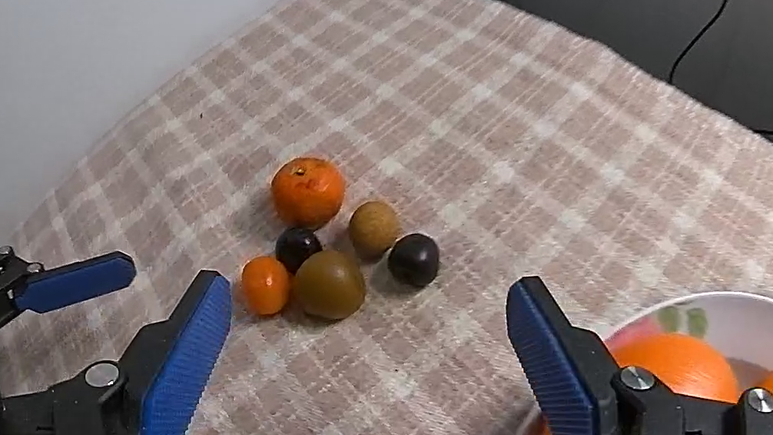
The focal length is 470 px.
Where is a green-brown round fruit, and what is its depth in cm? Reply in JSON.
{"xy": [330, 285], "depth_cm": 20.3}
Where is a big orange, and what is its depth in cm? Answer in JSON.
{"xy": [688, 365], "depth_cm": 10.2}
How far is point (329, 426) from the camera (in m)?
0.180
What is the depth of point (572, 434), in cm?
6.7
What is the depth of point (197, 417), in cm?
19.1
